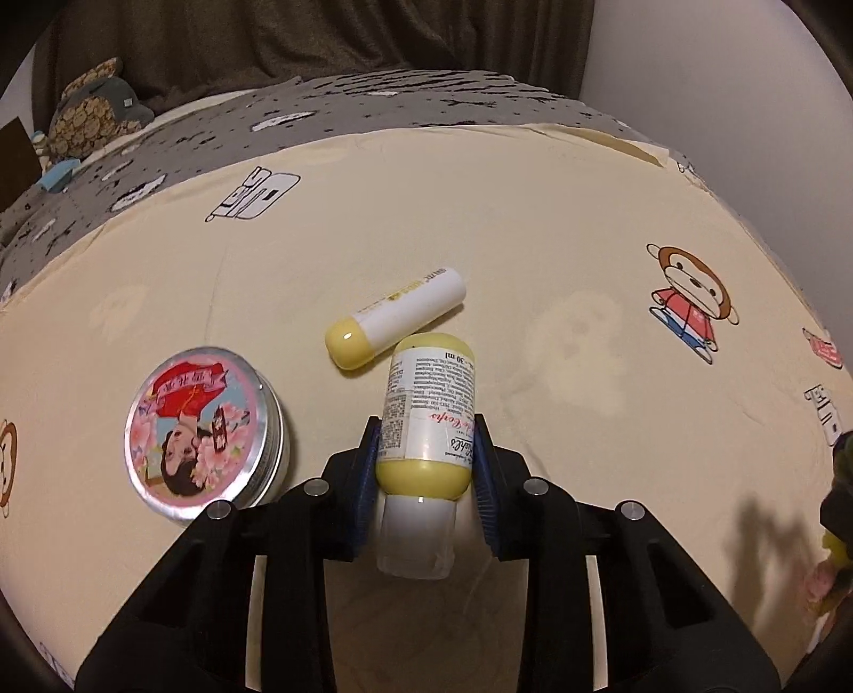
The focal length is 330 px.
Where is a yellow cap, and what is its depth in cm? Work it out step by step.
Position in the image: (349, 345)
Edge pixels: (336, 323), (359, 366)
Apparent size = √((359 - 336)² + (366 - 323)²) = 49 px
True size ≈ 2.0 cm
Distance from the camera = focal length · true size / apparent size = 330 · 2.0 / 49 = 13.5 cm
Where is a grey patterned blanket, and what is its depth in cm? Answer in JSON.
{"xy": [373, 102], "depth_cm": 39.8}
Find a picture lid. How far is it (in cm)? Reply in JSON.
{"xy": [200, 426], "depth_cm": 8.9}
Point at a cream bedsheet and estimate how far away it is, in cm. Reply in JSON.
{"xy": [532, 213], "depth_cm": 21.5}
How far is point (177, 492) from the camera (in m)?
0.075
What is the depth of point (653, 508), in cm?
10.0
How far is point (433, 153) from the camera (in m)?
0.266
